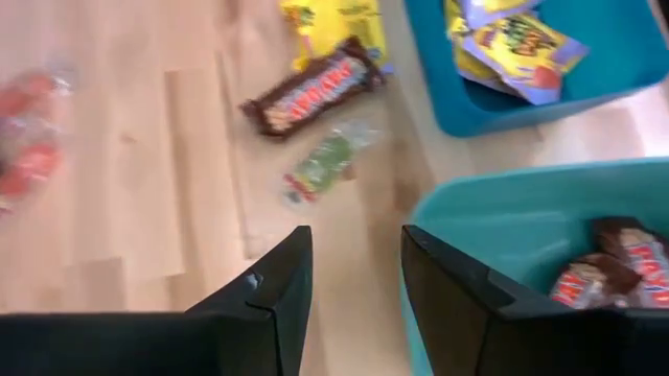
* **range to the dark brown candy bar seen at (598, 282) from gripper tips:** 0.187 metres.
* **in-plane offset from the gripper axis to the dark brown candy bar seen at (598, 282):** Right: 0.153 metres, down: 0.073 metres.
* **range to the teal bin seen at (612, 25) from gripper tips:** 0.243 metres.
